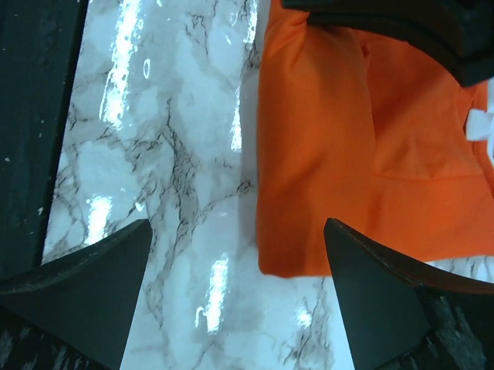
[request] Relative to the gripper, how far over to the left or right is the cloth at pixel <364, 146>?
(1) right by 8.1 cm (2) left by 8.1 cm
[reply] 1
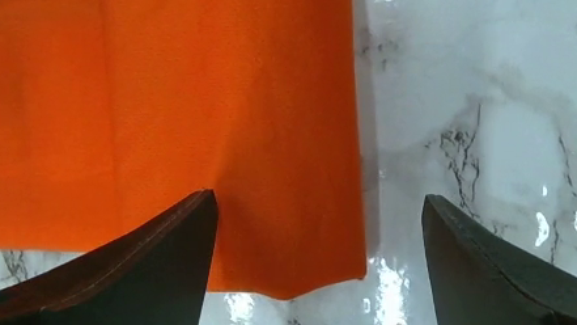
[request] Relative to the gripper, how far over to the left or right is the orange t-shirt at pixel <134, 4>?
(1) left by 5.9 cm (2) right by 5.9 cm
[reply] 1
